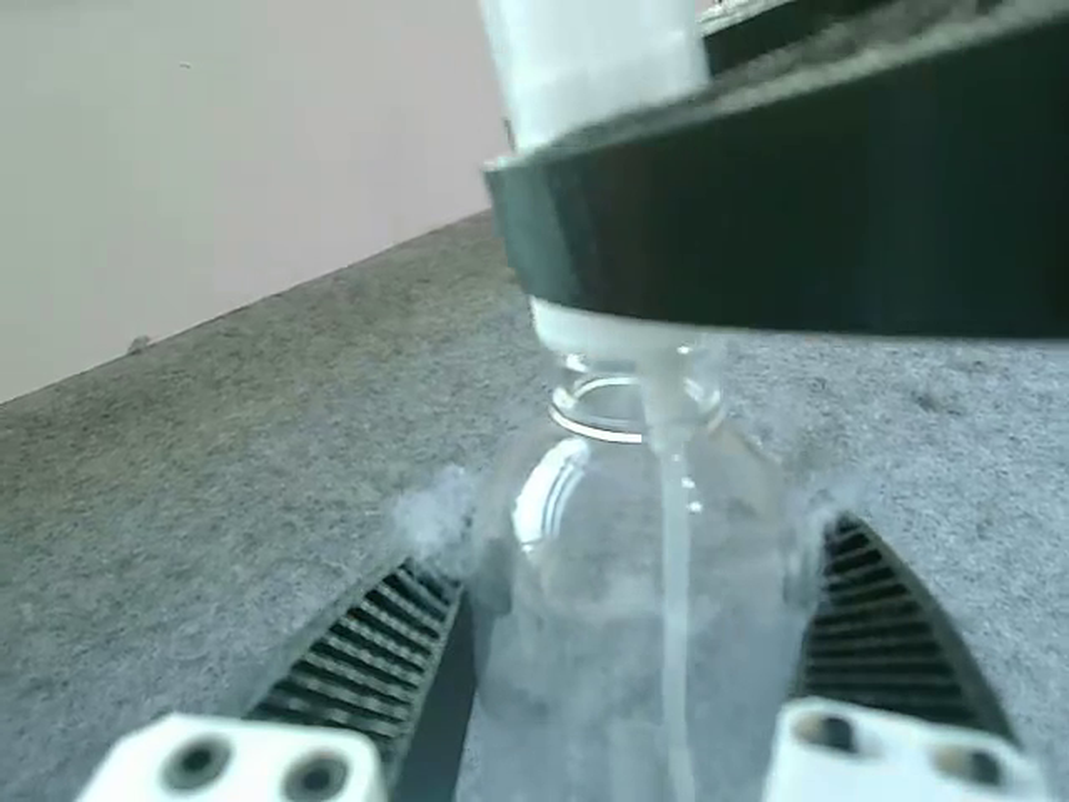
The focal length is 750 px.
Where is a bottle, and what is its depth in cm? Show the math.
Pixel: (603, 525)
Endpoints: (475, 573), (815, 573)
Size in pixels = 815 - 475 = 340 px
Physical size ≈ 4.8 cm
Distance from the camera = focal length × physical size / size in pixels = 750 × 4.8 / 340 = 10.6 cm
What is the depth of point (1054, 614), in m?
0.263
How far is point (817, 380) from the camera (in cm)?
39.8
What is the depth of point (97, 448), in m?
0.387
